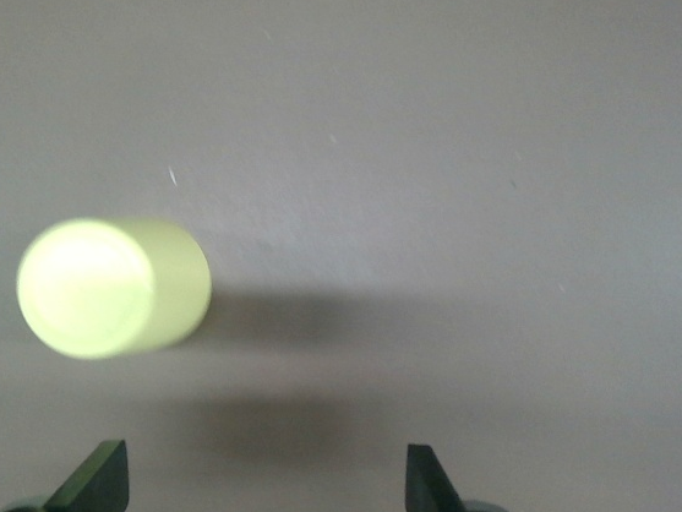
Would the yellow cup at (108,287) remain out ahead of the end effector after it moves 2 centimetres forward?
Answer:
Yes.
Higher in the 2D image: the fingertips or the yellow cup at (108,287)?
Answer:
The yellow cup at (108,287).
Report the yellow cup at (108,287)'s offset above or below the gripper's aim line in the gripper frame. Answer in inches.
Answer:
2.1 inches up.
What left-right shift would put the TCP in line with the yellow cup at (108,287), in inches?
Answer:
2.6 inches left.
